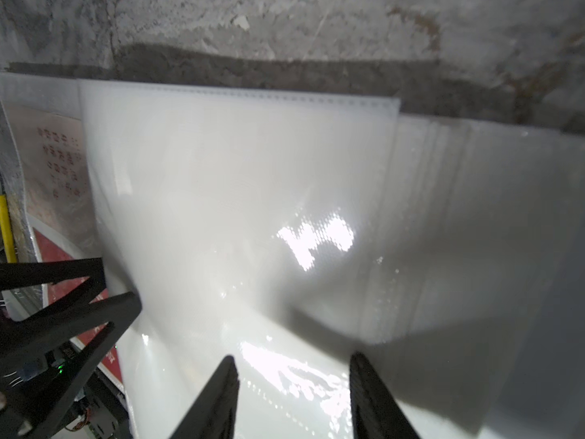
Of the spot at pixel [75, 223] and the spot at pixel [107, 234], which lies nearer to the camera? -> the spot at pixel [107, 234]
Find the distance between the spot at pixel [258, 359] and the camera. Say it as you would aloud. -> one hundred twenty-one millimetres
Estimate, in the real 3D scene, the distance from the spot at pixel [145, 248] to the spot at pixel [378, 361]. Say it as you would aloud. -> one hundred twenty millimetres
Could you tell me how far apart the spot at pixel [258, 359] and the spot at pixel [75, 223] really are? Say it as you would aloud. -> one hundred eighty-one millimetres
